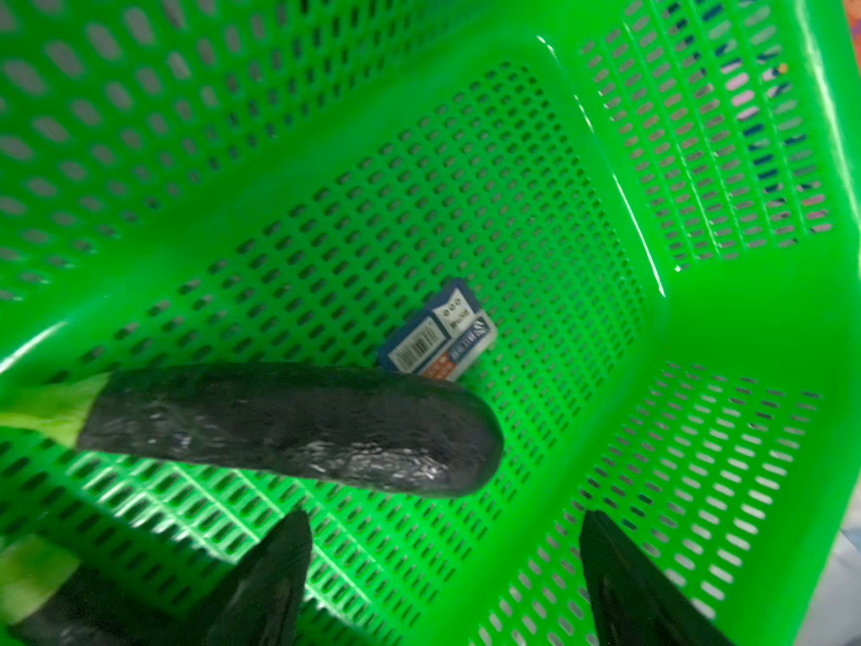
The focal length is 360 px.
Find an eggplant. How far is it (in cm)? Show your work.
Location: (289, 425)
Endpoints: (49, 384), (503, 447)
Span in pixels = √((503 − 49)² + (447 − 384)²) = 458 px
Real span ≈ 15.1 cm
Distance = focal length × real span ÷ span in pixels = 360 × 15.1 ÷ 458 = 11.9 cm
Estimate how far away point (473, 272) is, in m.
0.18
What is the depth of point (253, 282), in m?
0.14
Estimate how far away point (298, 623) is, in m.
0.15
